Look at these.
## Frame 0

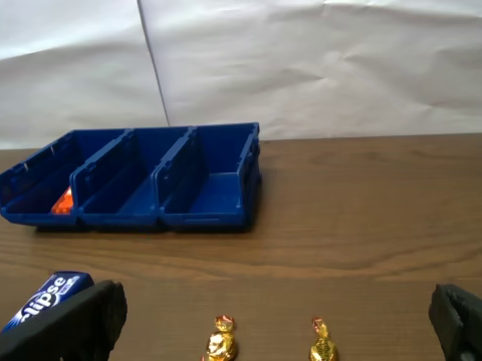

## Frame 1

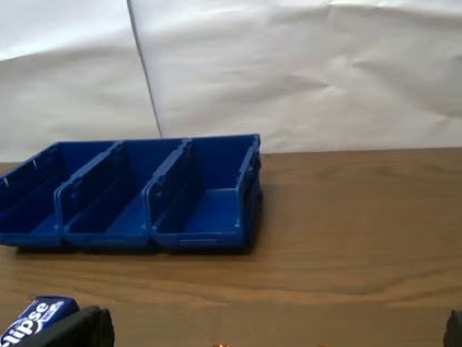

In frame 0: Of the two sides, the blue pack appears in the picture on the left.
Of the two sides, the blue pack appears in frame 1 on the left.
